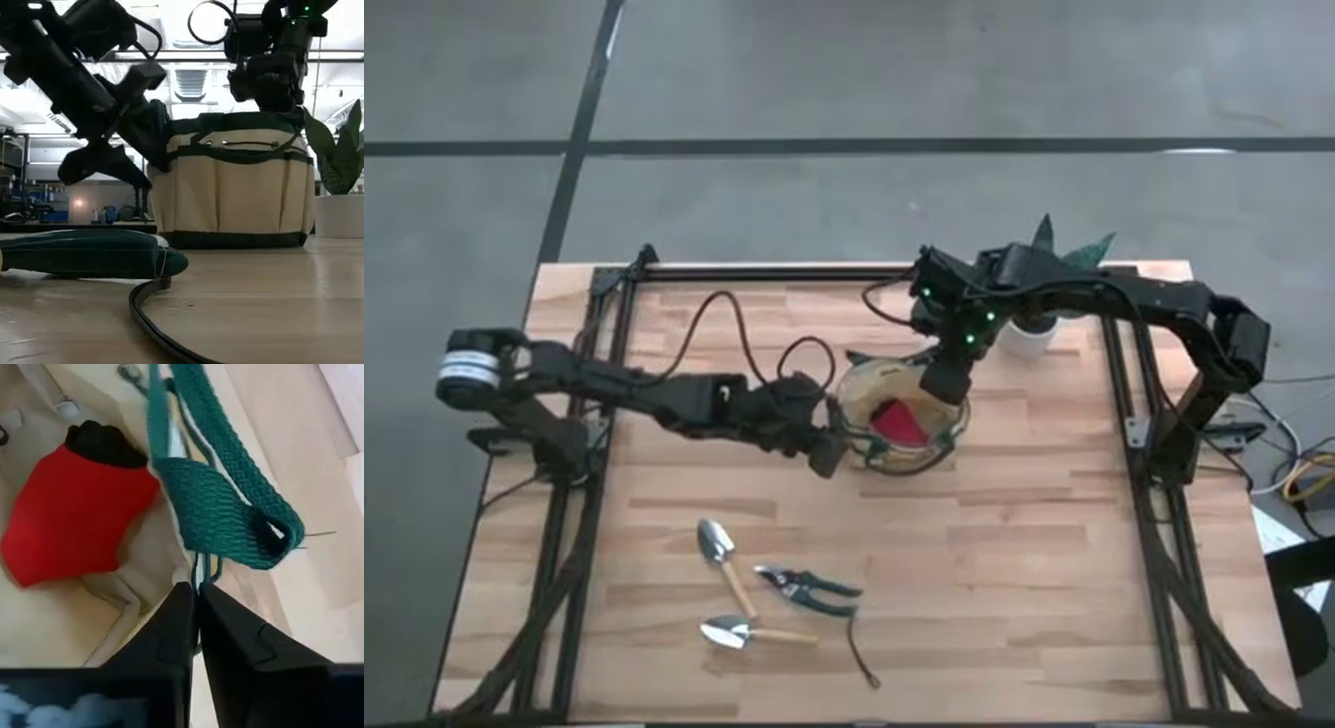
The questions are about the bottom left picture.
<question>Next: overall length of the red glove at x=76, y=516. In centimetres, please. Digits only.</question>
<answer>10.3</answer>
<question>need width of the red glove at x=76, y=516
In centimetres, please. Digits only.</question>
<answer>6.6</answer>
